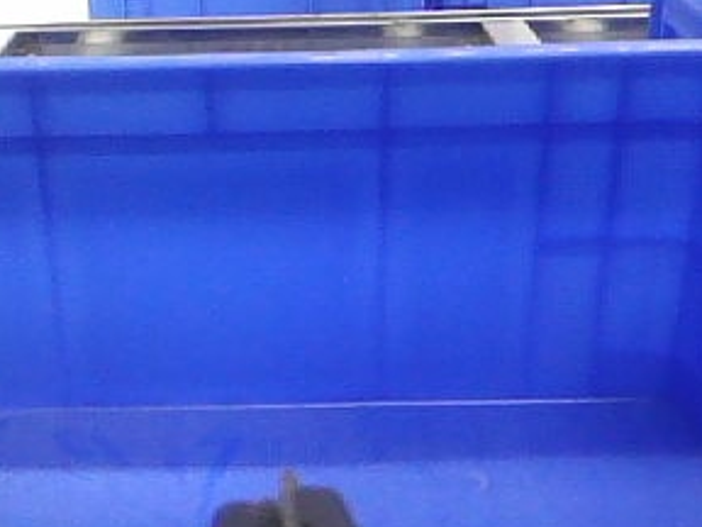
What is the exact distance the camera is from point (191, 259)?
50.0 cm

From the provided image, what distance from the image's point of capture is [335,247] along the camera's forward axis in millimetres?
502

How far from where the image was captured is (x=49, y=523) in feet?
1.502

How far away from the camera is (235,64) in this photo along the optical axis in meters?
0.468

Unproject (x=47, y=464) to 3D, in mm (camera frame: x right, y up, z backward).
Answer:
(-126, -83, -491)

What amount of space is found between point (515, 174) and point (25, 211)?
0.660 ft

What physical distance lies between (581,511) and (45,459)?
0.713 ft

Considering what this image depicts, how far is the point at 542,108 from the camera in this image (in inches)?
19.05

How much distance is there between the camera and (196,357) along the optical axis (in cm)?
51.9

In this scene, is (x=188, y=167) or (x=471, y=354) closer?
(x=188, y=167)

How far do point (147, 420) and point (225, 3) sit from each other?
1.056 metres

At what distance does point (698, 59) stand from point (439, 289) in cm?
13.6

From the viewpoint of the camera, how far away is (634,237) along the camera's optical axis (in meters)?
0.510

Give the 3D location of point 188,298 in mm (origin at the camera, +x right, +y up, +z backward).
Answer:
(-69, -15, -507)

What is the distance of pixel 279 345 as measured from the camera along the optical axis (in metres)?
0.520

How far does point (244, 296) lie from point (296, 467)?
7.5 cm

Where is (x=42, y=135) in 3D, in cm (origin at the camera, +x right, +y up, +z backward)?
(-12.4, 5.1, -47.3)

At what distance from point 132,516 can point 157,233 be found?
11.5cm

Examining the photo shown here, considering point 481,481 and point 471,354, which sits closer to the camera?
point 481,481

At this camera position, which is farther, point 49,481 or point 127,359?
point 127,359

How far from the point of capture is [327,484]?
19.05 inches
